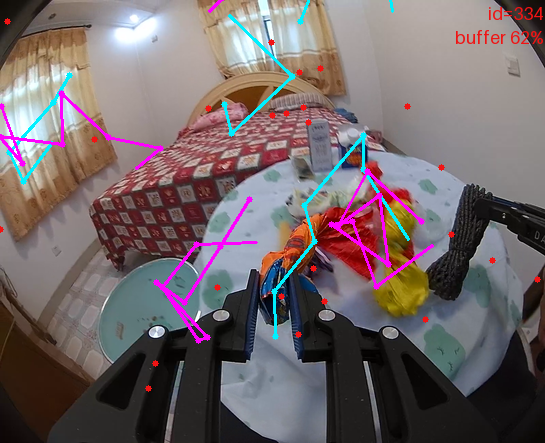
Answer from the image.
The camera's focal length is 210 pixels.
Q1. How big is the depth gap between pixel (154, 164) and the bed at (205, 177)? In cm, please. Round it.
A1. approximately 43 cm

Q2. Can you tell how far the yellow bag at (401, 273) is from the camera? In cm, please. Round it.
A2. approximately 16 cm

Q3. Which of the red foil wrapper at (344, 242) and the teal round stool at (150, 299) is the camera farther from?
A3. the teal round stool

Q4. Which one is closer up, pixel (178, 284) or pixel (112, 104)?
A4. pixel (178, 284)

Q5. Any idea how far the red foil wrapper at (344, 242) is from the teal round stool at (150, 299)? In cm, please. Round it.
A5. approximately 40 cm

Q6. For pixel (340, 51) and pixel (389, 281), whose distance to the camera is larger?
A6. pixel (340, 51)

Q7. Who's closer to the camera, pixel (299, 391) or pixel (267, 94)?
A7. pixel (299, 391)

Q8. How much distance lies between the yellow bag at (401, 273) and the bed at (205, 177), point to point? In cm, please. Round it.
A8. approximately 75 cm

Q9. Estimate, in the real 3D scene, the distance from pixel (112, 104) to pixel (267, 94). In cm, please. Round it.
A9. approximately 197 cm

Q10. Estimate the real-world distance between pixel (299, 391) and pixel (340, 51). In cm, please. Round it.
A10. approximately 290 cm

